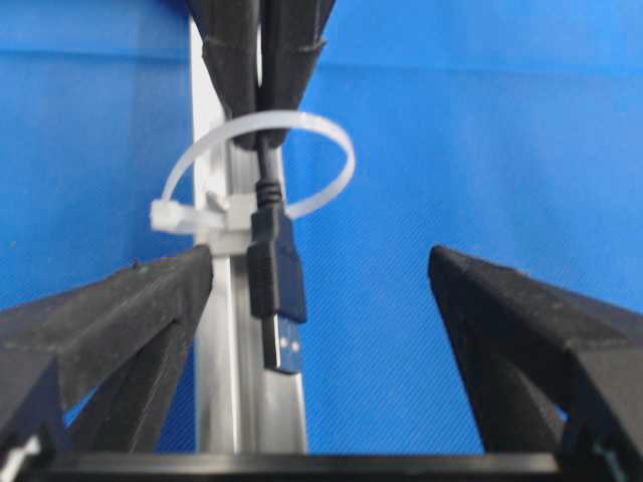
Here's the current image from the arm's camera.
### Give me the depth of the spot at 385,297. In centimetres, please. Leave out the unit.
22.3

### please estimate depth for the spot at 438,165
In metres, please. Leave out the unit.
0.253

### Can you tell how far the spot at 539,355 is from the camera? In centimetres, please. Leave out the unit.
9.5

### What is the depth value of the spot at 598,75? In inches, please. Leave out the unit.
11.3

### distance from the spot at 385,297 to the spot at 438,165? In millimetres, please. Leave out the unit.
63

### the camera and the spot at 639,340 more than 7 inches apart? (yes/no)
no

